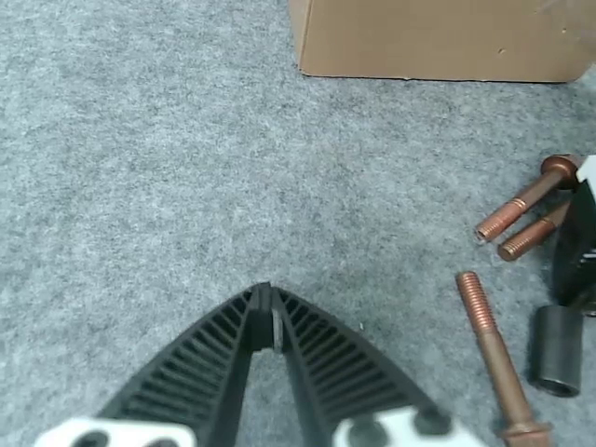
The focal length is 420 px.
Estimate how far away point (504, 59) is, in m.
0.252
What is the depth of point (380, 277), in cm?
19.5
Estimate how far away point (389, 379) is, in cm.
8.6
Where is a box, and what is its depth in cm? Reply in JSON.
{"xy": [406, 39], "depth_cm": 23.5}
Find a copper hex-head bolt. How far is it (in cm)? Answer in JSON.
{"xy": [560, 168], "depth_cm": 22.5}
